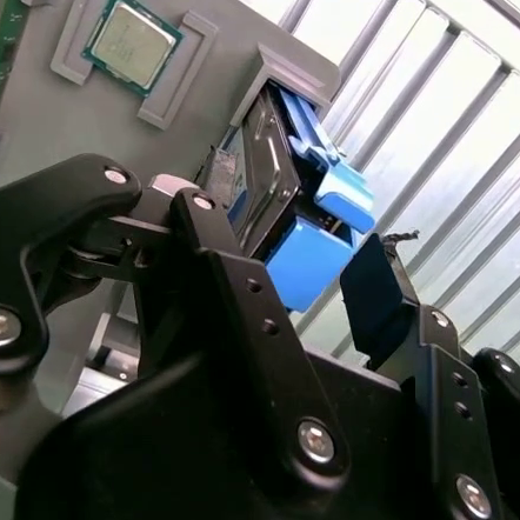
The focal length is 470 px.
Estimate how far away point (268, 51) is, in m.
0.242
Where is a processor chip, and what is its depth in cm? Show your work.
Position in the image: (132, 44)
Opposite edges: (99, 22), (165, 64)
Apparent span = √((165 − 99)² + (64 − 22)²) = 78 px
Actual span ≈ 3.6 cm
Distance = focal length × actual span ÷ apparent span = 470 × 3.6 ÷ 78 = 21.7 cm
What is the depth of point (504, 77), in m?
0.264
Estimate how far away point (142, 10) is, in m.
0.222
